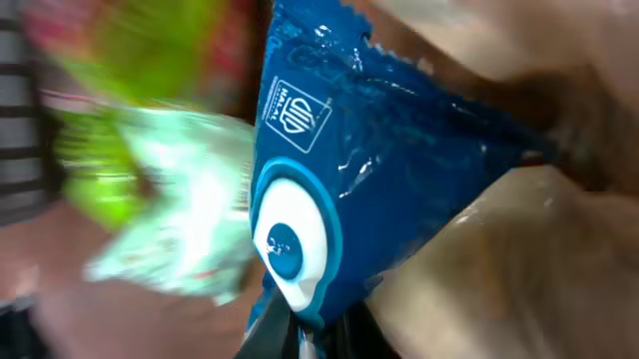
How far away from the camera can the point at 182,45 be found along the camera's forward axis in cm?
11.3

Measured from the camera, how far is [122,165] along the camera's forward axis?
0.142 metres

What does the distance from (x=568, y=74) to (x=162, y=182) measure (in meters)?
0.151

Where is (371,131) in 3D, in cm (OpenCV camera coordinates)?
(1.1, -0.9, 6.3)

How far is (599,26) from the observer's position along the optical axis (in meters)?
0.088

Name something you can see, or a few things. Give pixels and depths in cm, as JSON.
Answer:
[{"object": "blue packet", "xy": [399, 189], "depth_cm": 6.3}, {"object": "white square emblem", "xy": [292, 103], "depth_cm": 6.7}]

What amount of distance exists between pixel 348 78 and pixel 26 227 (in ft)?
2.252

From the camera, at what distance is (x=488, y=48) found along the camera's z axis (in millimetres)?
104

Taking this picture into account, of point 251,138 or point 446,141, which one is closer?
point 446,141

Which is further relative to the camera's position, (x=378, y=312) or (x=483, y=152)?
(x=378, y=312)

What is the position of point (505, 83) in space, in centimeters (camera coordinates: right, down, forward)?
(6.0, -3.0, 10.2)

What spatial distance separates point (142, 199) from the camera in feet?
0.476

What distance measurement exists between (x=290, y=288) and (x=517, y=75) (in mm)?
94

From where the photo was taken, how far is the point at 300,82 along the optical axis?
68 millimetres

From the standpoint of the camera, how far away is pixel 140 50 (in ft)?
0.332

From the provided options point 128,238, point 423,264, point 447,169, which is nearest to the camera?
point 447,169

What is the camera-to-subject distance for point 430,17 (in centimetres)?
11.3

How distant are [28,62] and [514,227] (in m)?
0.396
